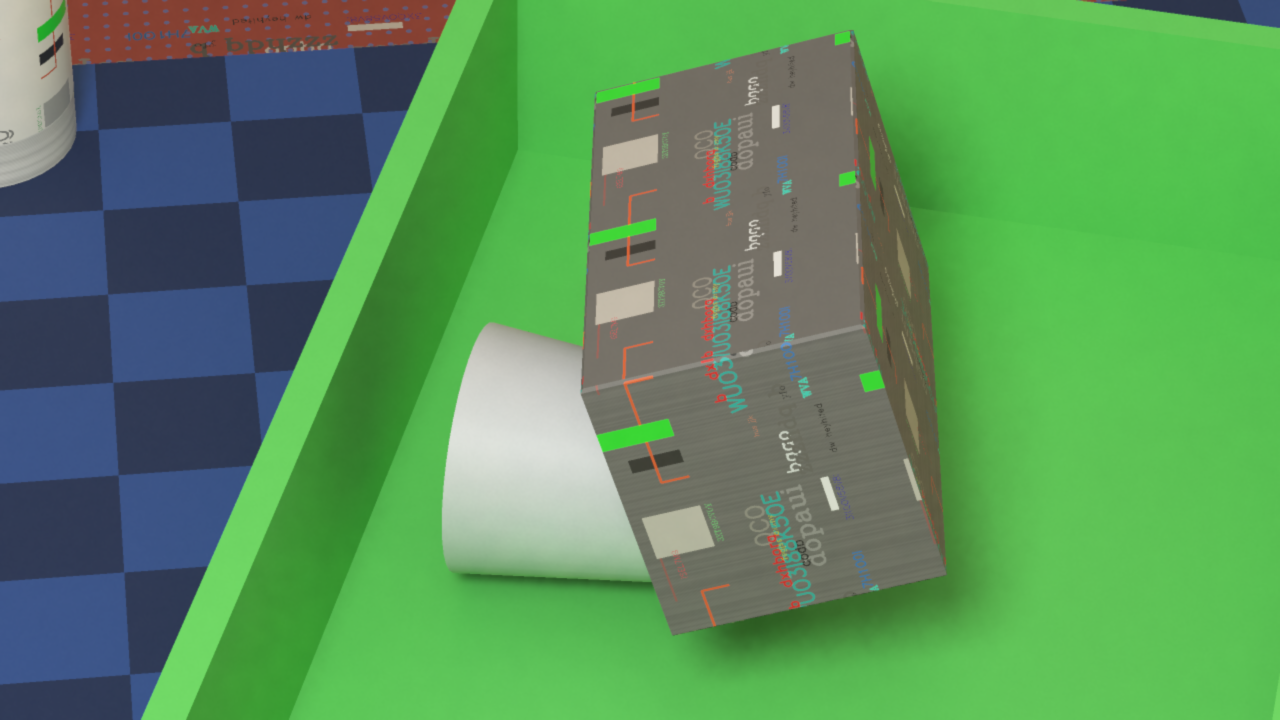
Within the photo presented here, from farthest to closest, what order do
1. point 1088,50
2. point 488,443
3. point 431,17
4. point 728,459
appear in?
point 431,17 > point 1088,50 > point 488,443 > point 728,459

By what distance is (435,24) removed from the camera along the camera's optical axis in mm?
2910

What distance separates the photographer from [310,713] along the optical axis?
1.13 m

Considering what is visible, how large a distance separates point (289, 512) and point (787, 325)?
140 mm

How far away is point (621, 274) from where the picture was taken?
1.07 meters

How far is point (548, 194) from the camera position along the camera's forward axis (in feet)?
4.25

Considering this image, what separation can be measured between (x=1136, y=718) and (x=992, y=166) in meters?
0.21

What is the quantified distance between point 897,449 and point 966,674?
11.6cm

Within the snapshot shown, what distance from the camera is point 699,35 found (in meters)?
1.27

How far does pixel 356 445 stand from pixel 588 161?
0.18 m

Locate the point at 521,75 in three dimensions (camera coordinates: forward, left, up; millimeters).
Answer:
(1295, 34, 81)

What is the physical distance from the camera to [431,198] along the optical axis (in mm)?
1204

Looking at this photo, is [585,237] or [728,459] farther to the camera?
[585,237]

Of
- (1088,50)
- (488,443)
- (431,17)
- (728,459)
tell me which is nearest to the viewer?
(728,459)

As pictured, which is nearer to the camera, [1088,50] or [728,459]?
[728,459]

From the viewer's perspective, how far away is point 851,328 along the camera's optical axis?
1029 millimetres

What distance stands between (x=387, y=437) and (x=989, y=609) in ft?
0.54

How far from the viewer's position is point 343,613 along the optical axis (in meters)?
1.16

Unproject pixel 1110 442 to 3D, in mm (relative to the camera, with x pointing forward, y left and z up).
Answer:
(1216, -126, -22)

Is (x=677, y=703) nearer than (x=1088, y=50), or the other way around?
(x=677, y=703)

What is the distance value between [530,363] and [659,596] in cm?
9.0

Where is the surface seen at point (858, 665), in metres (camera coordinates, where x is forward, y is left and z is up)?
(1.147, -0.055, -0.077)

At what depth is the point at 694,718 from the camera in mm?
1132
